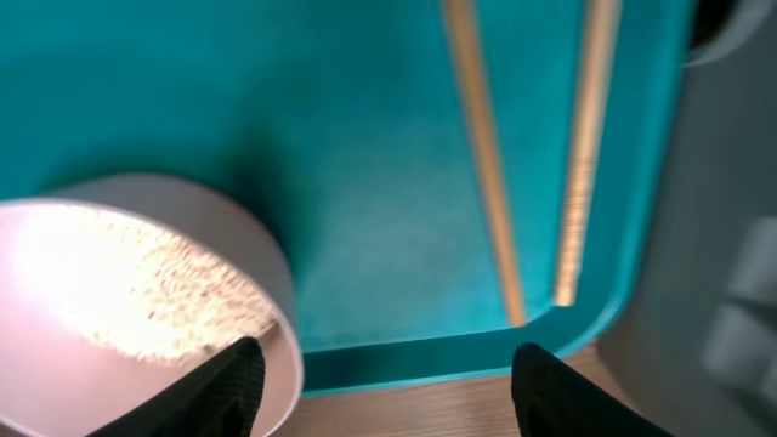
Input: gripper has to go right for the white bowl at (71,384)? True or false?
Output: False.
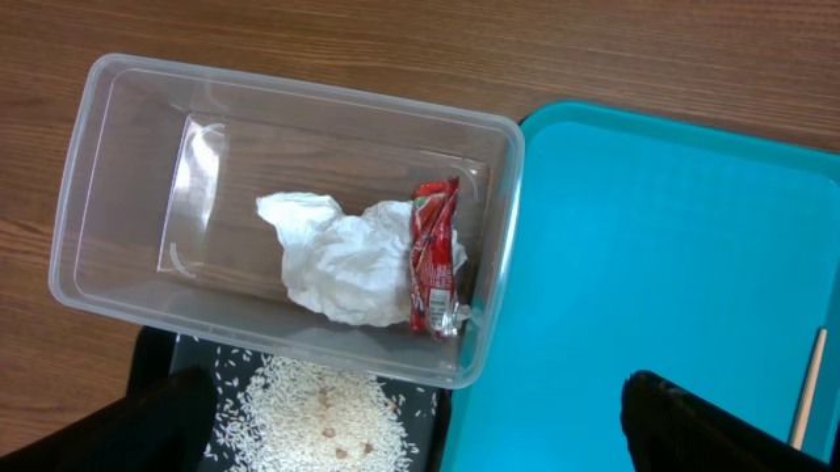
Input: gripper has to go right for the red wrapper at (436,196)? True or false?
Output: True.
